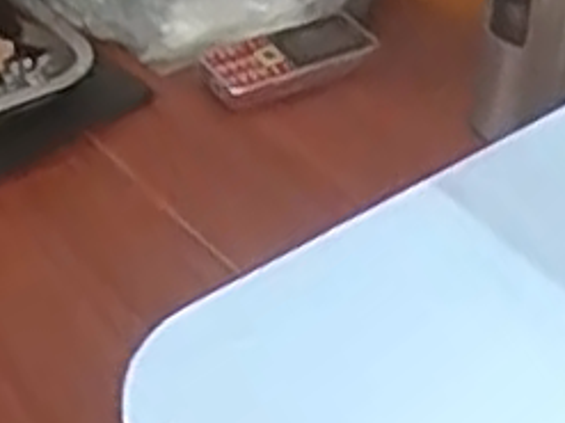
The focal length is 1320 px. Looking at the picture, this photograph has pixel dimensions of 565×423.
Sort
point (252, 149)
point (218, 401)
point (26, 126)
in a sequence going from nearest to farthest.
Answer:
point (218, 401) → point (26, 126) → point (252, 149)

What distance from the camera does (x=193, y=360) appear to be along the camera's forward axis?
45.8 centimetres

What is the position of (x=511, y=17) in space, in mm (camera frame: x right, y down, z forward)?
(139, -118, 798)

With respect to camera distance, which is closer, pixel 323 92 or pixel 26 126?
pixel 26 126

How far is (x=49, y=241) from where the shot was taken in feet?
2.68

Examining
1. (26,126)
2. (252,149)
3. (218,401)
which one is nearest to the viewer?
(218,401)

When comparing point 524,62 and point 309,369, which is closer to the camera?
point 309,369

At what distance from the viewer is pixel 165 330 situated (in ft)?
1.50

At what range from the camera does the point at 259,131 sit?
0.89 metres

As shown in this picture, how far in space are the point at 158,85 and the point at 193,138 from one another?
0.143ft

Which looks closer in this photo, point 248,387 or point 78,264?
point 248,387

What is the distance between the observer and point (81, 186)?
0.81m

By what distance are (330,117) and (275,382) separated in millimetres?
462

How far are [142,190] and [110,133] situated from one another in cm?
5.3

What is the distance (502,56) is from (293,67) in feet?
0.47

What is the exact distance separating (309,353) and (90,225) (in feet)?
1.24

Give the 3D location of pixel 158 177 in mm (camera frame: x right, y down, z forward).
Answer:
(-82, -23, 870)

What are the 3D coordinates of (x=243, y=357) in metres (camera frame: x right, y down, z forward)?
(-0.014, 0.051, 0.462)

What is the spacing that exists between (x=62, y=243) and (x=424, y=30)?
31.9 cm

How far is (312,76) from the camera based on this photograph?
908 millimetres

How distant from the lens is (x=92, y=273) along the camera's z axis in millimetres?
828

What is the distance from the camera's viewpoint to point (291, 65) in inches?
35.84

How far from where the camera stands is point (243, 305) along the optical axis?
0.47 m
